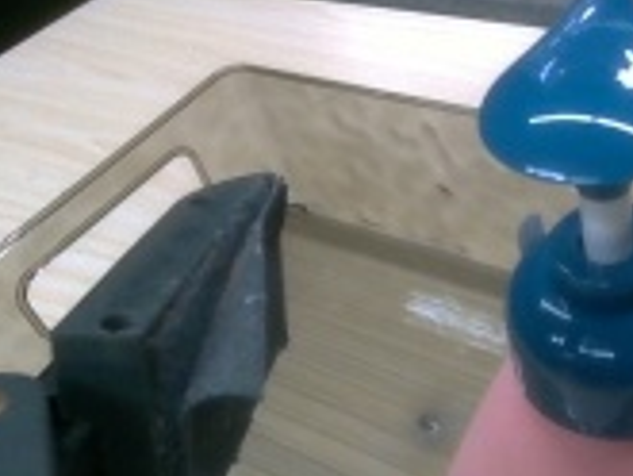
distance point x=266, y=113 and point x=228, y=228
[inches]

roughly 10.7 inches

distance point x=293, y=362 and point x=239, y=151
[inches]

roughly 3.7 inches

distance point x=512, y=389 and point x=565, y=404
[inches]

roughly 0.7 inches

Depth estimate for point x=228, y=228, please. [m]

Maybe 0.089 meters.

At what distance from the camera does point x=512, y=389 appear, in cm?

Depth: 14.9 centimeters.

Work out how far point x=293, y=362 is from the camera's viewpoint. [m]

0.325 meters from the camera.

